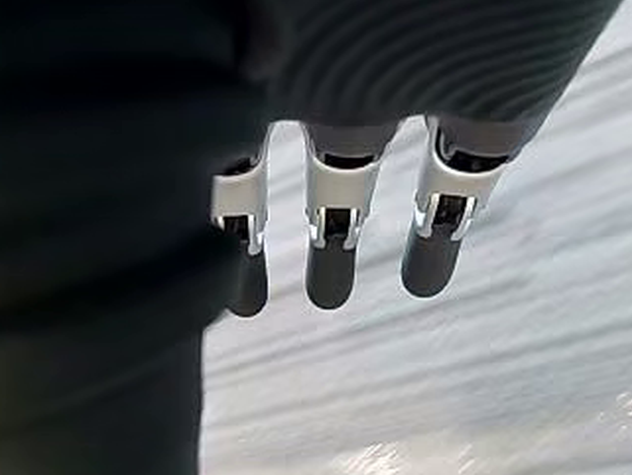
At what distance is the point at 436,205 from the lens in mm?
162

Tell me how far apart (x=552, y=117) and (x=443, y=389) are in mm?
274

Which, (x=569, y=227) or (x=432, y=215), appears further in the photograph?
(x=569, y=227)

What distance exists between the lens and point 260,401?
668 mm

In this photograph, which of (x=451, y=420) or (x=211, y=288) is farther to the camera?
(x=451, y=420)

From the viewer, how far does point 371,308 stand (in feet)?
2.087

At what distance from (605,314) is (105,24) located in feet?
1.850

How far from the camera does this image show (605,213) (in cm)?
56.0

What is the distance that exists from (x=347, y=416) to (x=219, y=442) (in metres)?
0.171

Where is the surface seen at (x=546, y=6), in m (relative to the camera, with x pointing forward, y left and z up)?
(0.080, -0.027, 0.027)

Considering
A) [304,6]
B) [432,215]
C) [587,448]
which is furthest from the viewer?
[587,448]

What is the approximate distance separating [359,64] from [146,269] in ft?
0.142

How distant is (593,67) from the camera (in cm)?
60.0

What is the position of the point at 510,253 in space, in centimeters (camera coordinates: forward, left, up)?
(58.7, -18.5, -1.7)

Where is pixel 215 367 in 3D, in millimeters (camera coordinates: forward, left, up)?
(706, 122, -157)

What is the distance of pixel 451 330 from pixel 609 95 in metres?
0.250

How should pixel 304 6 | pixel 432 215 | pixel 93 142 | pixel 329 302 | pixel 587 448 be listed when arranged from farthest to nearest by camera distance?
1. pixel 587 448
2. pixel 329 302
3. pixel 432 215
4. pixel 304 6
5. pixel 93 142

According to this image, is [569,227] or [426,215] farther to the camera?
[569,227]

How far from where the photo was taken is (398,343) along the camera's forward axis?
613mm

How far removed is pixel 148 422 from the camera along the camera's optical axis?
0.056 metres

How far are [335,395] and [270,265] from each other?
173 millimetres

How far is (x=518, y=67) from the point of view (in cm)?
9.1

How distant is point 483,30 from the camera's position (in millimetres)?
82
